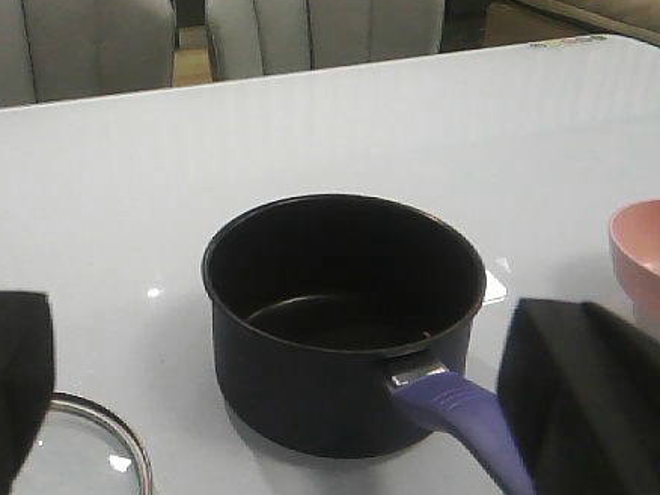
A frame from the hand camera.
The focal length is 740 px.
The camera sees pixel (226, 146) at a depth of 0.792m.
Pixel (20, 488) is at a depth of 0.413m.
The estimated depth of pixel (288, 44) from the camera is 1.436m.
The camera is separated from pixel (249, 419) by 0.444m.
